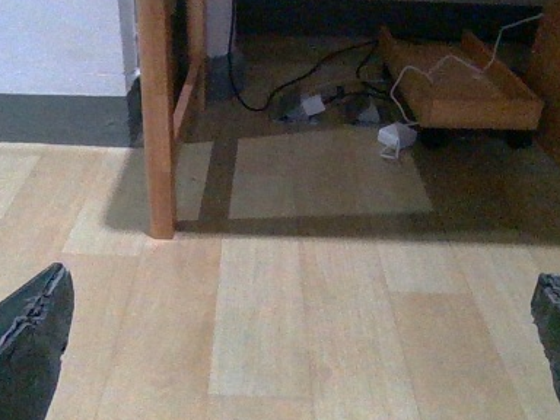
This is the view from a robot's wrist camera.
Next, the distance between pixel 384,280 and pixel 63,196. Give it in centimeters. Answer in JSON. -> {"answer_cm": 57.4}
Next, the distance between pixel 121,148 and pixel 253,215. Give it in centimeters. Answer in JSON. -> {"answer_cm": 35.8}
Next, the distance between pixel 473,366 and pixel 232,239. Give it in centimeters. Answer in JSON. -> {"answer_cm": 39.4}
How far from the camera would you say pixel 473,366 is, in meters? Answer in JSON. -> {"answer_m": 0.760}
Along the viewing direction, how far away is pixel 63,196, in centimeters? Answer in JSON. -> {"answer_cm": 102.3}
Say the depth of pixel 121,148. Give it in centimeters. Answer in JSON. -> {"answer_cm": 117.5}
